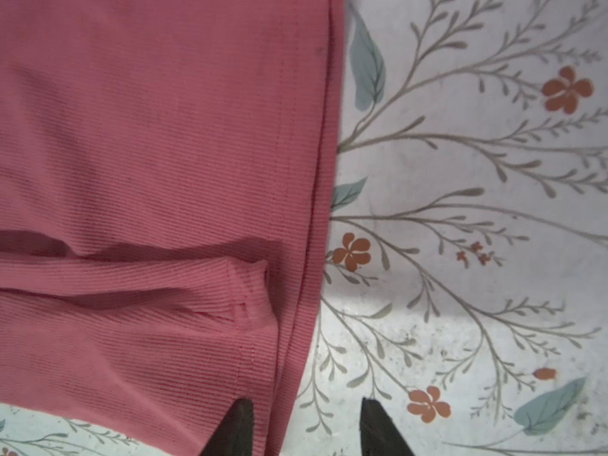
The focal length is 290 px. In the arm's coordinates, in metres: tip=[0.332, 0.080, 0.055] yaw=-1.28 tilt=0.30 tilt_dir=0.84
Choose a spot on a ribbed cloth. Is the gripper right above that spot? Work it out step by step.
Ribbed cloth: pixel (116, 137)
Going straight down, the gripper lands at: (318, 347)
Offset right in the image ≈ -0.087 m
Offset up in the image ≈ 0.087 m
Image right, in the arm's axes = (cos(yaw), sin(yaw)) = (cos(-1.28), sin(-1.28)) = (0.287, -0.958)
Image up, in the arm's axes = (-sin(yaw), cos(yaw)) = (0.958, 0.287)
Move = offset right × image right + offset up × image up = -0.087 × (0.287, -0.958) + 0.087 × (0.958, 0.287) = (0.058, 0.108) m
New position = tip + move = (0.332, 0.080) + (0.058, 0.108) = (0.390, 0.188) m
Length of the move = √(0.058² + 0.108²) = 0.123 m
Lined up (within 0.02 m)? 0.123 ≥ 0.02, so no
